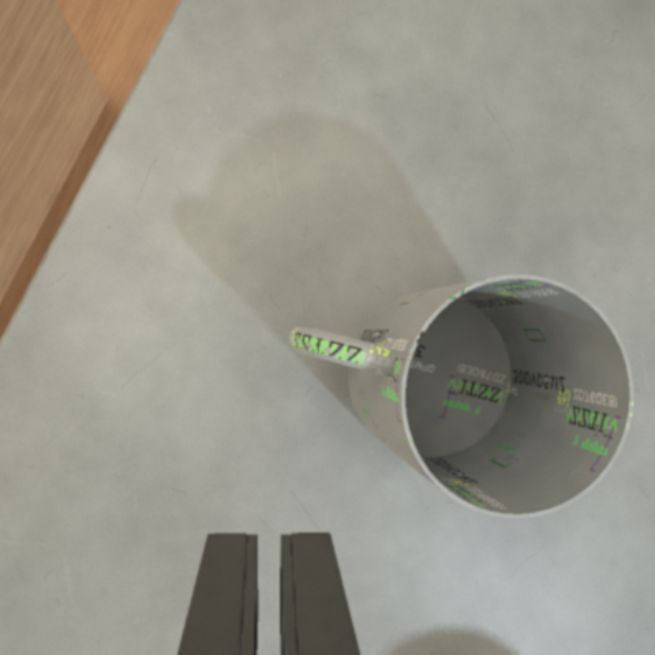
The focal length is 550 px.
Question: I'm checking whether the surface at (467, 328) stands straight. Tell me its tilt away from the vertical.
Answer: Approx. 90 degrees.

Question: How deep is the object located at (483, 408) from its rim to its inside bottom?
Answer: Approx. 0.08m.

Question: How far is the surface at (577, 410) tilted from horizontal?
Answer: Approx. 90 degrees.

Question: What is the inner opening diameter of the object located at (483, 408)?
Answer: Approx. 0.08m.

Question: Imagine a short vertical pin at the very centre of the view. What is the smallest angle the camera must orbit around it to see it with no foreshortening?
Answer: Approx. 80 degrees.

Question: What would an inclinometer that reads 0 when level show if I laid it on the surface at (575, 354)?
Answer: Approx. 90 degrees.

